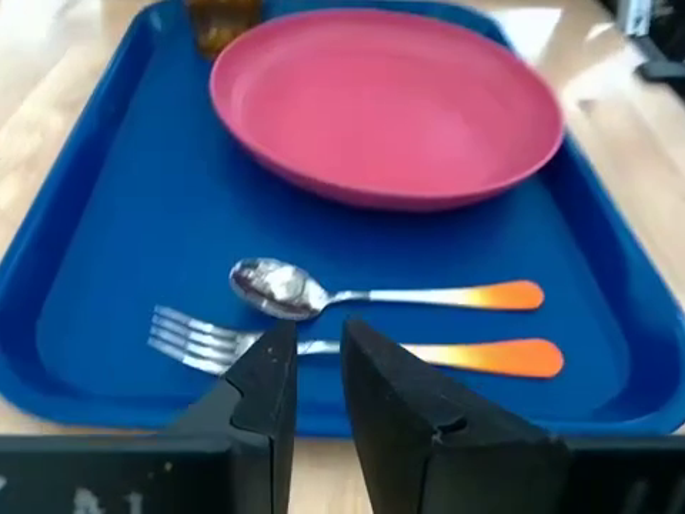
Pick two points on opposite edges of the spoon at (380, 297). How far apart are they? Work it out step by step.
Actual size ≈ 16.5 cm
Edge pixels: (232, 285), (526, 309)
Size in the image = √((526 − 232)² + (309 − 285)²) = 295 px
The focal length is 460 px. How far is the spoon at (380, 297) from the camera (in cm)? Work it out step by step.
Depth = focal length × actual size ÷ size in the image = 460 × 16.5 ÷ 295 = 25.7 cm
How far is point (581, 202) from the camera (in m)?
0.294
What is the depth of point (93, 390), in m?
0.221
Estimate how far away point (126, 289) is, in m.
0.261
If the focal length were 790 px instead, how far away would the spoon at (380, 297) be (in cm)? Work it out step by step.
Depth = focal length × actual size ÷ size in the image = 790 × 16.5 ÷ 295 = 44.2 cm
